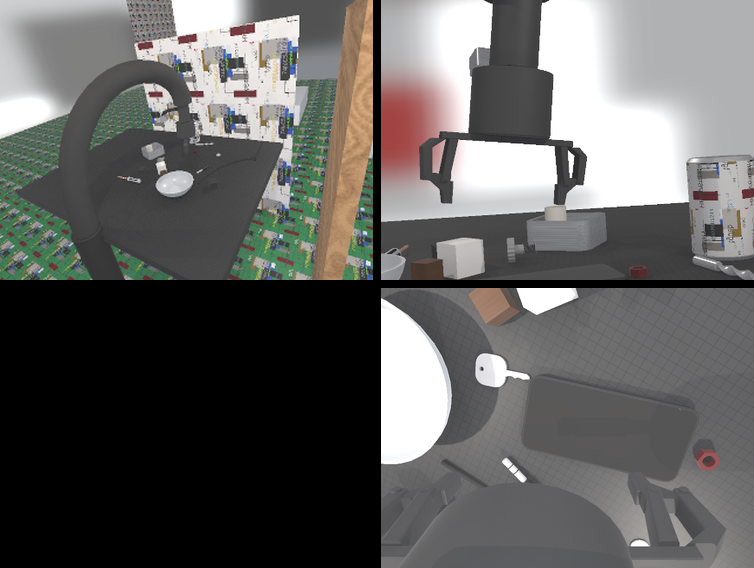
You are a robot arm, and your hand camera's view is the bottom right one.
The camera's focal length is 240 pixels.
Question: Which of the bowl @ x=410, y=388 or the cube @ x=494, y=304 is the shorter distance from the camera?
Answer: cube

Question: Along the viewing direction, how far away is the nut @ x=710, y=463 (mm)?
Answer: 211

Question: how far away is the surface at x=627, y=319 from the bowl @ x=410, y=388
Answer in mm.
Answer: 203

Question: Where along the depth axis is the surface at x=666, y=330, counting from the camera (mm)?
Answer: 187

